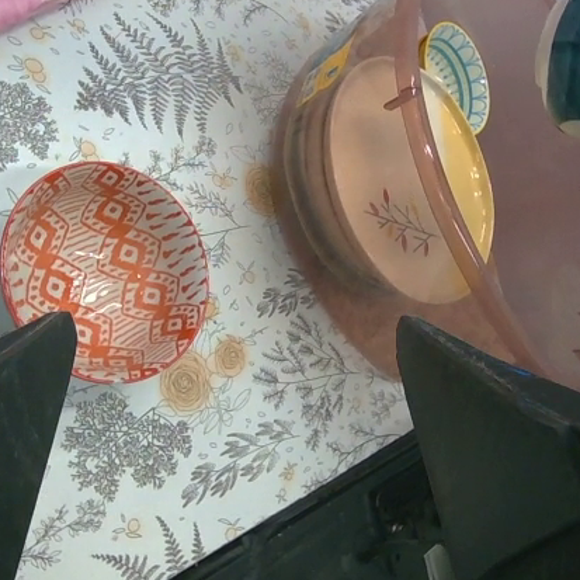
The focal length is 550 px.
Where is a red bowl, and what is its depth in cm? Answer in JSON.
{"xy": [103, 271], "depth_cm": 33.1}
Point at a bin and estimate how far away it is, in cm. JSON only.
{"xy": [559, 271], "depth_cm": 54.7}
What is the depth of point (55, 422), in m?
0.137
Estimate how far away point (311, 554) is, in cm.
39.8
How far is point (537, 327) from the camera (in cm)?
51.0
